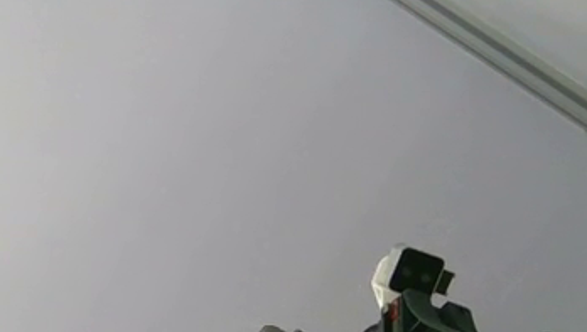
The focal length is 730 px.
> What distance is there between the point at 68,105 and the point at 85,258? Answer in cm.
The straight-line distance between the point at 68,105 and the point at 85,258 is 20.5 centimetres.
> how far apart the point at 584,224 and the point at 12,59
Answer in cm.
The point at 12,59 lies at a distance from the point at 584,224 of about 74.9 centimetres.
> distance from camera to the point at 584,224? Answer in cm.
The camera sees the point at 584,224 at a depth of 97.9 centimetres.
